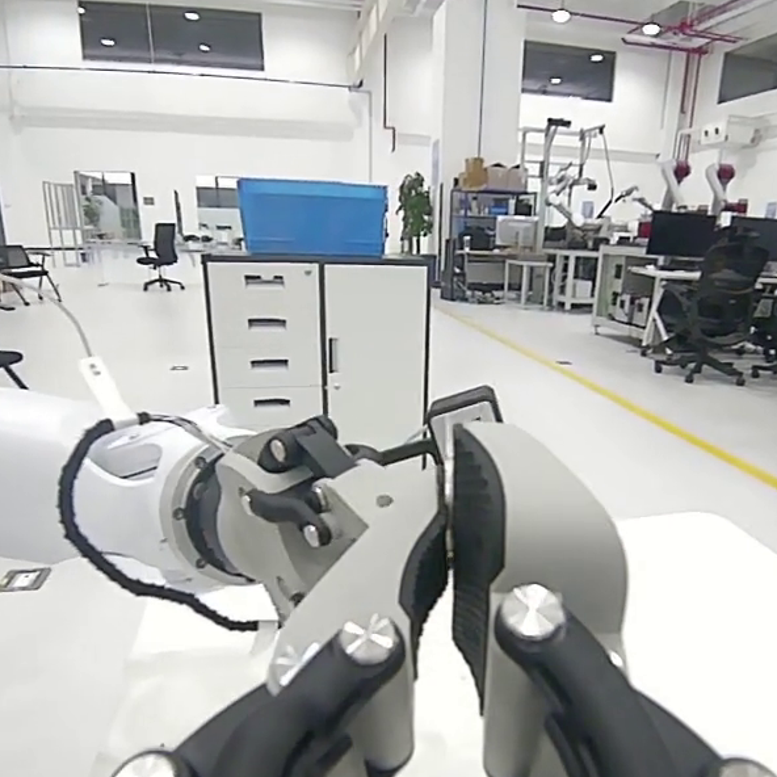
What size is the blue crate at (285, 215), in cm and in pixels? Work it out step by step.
True span: about 47.1 cm
Opposite edges: (240, 215), (385, 220)
Apparent span = sqrt((385 - 240)^2 + (220 - 215)^2) = 145 px
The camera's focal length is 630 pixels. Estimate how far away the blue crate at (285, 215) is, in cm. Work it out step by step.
Depth = focal length * true span / apparent span = 630 * 47.1 / 145 = 204.6 cm
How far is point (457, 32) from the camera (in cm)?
506.8
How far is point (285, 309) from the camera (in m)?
2.096
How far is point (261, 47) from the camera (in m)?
6.455
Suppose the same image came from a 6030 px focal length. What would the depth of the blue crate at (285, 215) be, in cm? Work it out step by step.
Depth = focal length * true span / apparent span = 6030 * 47.1 / 145 = 1958.7 cm
